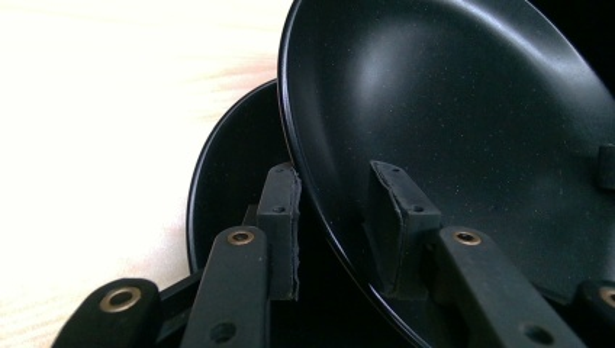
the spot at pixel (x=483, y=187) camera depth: 16 centimeters.
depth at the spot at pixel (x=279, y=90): 11 centimeters.
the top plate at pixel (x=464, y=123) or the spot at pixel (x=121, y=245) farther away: The top plate at pixel (x=464, y=123).
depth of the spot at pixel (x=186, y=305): 6 centimeters.
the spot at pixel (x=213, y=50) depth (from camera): 23 centimeters.
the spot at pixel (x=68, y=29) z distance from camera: 20 centimeters.
